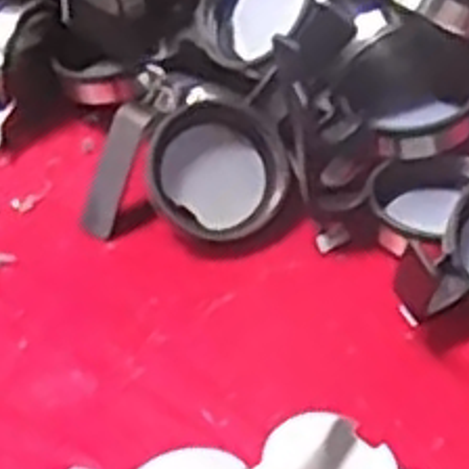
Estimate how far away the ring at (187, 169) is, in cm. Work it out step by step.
Endpoints: (90, 183), (292, 183)
Actual size ≈ 10.6 cm
Size in pixels = 292 - 90 = 202 px
Focal length ≈ 1170 px
Depth = focal length * actual size / size in pixels = 1170 * 10.6 / 202 = 61.4 cm
